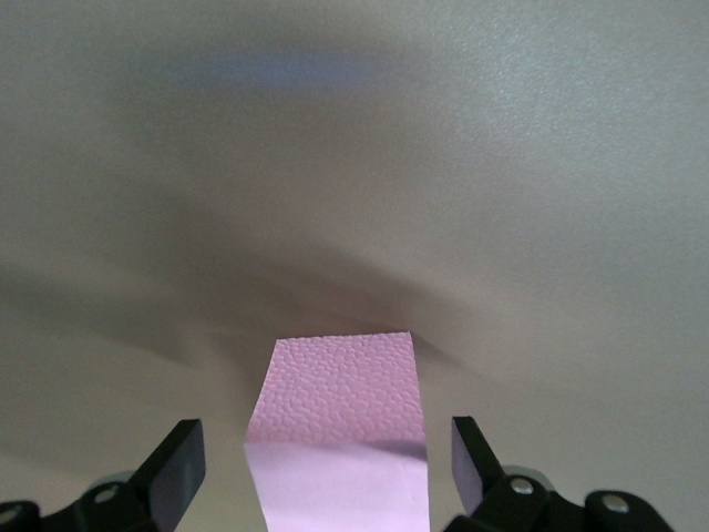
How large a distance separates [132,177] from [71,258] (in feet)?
0.16

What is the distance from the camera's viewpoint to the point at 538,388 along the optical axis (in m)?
0.19

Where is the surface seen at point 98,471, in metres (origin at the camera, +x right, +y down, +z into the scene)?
(-0.143, 0.113, 0.234)

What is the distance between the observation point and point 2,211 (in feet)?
0.56

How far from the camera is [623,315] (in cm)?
17.3

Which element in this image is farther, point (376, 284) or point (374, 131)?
point (376, 284)

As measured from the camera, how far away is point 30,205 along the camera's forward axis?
0.17 meters

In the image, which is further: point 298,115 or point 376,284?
point 376,284

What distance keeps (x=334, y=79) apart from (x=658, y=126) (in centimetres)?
11.0

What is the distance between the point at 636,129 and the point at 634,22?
0.107 feet

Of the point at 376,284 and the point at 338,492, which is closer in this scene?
the point at 338,492

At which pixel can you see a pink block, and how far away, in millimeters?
(338, 428), 136 millimeters

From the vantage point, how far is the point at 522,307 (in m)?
0.17

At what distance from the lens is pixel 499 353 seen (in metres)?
0.18

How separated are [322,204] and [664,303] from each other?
141 mm

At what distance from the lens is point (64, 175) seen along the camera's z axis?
6.45 inches

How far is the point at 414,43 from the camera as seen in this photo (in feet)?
0.45

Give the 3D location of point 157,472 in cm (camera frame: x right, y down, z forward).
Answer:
(-5.4, 5.5, 11.5)
